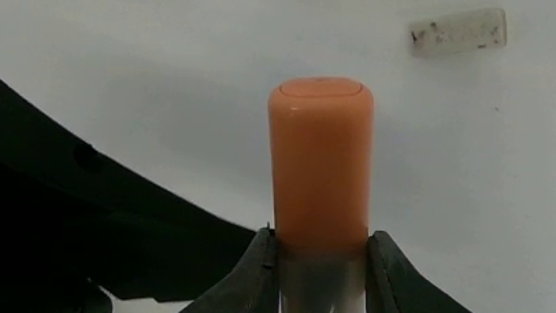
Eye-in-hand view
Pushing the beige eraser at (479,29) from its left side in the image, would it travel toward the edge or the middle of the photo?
The edge.
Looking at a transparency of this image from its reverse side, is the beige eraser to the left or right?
Left.
